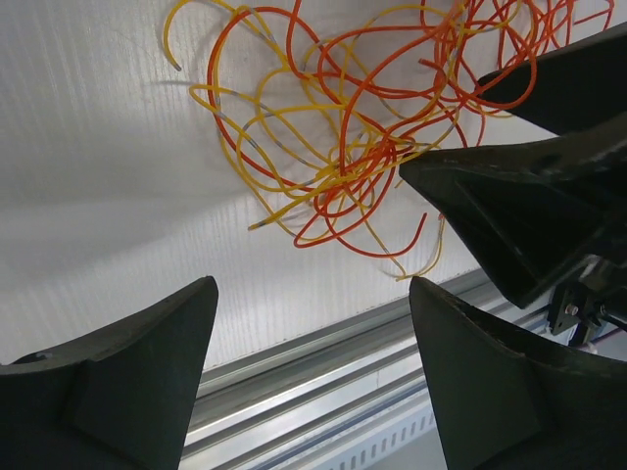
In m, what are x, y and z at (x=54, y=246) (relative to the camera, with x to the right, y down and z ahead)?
(-0.102, 0.002, 0.149)

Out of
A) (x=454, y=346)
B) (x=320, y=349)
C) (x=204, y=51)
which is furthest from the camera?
(x=320, y=349)

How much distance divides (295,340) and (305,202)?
8.8cm

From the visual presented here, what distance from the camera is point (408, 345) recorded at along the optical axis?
295 mm

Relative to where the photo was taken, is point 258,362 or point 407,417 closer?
point 258,362

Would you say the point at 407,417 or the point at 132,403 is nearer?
the point at 132,403

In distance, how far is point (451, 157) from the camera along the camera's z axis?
0.482 ft

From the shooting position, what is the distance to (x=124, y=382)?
0.264ft

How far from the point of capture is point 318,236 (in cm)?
21.2

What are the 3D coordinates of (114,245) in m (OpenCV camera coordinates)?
(-0.084, 0.002, 0.160)

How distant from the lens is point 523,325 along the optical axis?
37.5 cm

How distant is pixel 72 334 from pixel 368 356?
0.187 m

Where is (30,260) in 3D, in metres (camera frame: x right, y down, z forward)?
(-0.110, 0.008, 0.147)

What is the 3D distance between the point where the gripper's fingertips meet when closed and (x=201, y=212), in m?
0.063

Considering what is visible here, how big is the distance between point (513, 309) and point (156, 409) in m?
0.347

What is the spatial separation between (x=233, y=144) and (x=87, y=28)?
0.212ft

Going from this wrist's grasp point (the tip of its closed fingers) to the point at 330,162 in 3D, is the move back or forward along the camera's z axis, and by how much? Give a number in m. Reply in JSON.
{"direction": "forward", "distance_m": 0.048}

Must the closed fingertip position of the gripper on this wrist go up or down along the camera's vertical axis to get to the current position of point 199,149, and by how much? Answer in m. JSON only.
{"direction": "up", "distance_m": 0.056}

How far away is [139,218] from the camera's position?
161 millimetres

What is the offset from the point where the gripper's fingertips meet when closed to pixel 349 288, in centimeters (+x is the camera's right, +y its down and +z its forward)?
(2.3, 1.2, 9.0)

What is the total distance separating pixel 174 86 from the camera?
0.488ft

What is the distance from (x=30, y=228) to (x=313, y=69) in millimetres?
133

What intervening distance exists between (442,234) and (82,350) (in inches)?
9.14

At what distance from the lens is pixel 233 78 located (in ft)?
0.520

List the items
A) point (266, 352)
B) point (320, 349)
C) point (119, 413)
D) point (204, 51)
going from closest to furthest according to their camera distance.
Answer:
point (119, 413)
point (204, 51)
point (266, 352)
point (320, 349)

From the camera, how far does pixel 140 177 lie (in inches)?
6.11

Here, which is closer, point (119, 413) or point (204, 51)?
point (119, 413)
